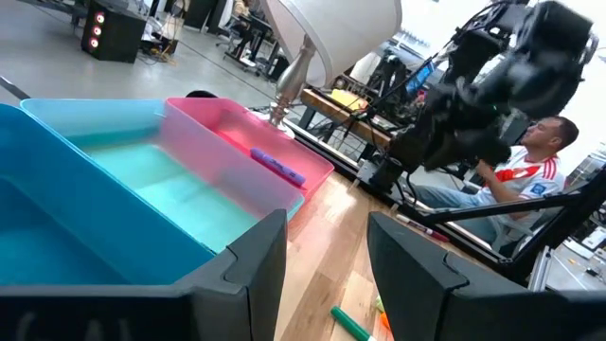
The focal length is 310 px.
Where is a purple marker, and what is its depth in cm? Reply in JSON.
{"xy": [279, 165], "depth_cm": 57.6}
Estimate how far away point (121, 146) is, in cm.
40.5
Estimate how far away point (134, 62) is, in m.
3.38
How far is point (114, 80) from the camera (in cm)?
271.8
